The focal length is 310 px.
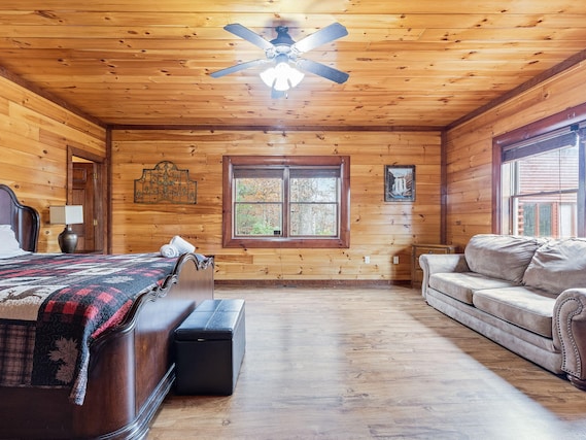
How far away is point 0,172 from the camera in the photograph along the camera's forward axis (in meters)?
3.01

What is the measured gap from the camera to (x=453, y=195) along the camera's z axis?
5.01 meters

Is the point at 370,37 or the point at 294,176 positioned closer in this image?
the point at 370,37

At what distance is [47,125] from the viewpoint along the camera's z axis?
12.0ft

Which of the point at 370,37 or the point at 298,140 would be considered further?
the point at 298,140

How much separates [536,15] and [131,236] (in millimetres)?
5348

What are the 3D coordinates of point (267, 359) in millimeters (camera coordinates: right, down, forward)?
(-205, 1093, 2454)

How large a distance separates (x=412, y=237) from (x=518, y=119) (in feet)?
6.99

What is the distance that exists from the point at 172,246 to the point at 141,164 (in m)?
2.69

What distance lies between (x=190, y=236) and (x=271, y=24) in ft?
11.3

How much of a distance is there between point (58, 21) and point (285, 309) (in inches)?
134

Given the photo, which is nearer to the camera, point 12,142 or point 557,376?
point 557,376

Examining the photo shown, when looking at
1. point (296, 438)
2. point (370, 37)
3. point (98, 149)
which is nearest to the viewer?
point (296, 438)

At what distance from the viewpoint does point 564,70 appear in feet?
10.3

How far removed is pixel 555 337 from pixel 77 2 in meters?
4.02

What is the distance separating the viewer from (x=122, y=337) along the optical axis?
4.48ft

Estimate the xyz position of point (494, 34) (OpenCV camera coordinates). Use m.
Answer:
(1.65, -1.52, 2.64)

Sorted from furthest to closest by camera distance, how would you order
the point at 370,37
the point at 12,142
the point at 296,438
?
the point at 12,142
the point at 370,37
the point at 296,438

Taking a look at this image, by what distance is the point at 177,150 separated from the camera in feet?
16.2

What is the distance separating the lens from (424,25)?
249 centimetres

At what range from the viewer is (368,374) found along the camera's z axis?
7.38 ft

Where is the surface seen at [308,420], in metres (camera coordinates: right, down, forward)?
(0.08, 1.11, 1.73)

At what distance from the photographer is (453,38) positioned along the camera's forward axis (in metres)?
2.68
